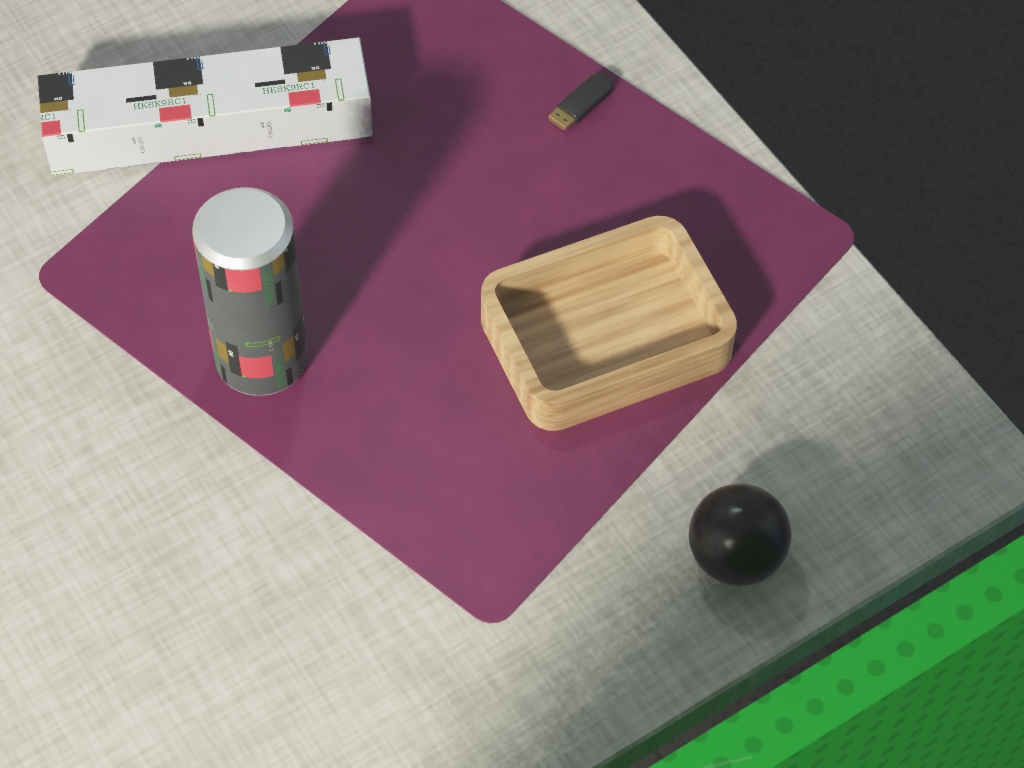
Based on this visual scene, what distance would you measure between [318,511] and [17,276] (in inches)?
9.48

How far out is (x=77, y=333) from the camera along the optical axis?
132.2 centimetres

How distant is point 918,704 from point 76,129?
777 mm

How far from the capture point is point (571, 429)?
1292 millimetres

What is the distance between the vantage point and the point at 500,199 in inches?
54.16

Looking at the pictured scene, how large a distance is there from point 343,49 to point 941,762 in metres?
0.717

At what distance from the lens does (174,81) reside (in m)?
1.369

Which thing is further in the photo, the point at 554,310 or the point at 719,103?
the point at 719,103

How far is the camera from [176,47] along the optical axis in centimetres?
143.6

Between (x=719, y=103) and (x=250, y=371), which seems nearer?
(x=250, y=371)

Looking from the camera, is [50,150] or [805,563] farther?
[50,150]

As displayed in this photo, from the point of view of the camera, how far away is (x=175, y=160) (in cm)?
138.6

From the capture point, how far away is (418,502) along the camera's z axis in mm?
1265

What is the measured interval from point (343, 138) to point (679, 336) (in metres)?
0.246

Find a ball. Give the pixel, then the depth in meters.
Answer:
[740,534], 1.201 meters

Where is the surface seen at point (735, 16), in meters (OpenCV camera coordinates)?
(0.224, -0.369, 2.291)

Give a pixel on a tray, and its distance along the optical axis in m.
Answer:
[607, 322], 1.327 m

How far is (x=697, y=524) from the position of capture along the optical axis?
3.990 feet

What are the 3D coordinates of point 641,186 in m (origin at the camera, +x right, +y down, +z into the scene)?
(0.078, -0.120, 1.383)
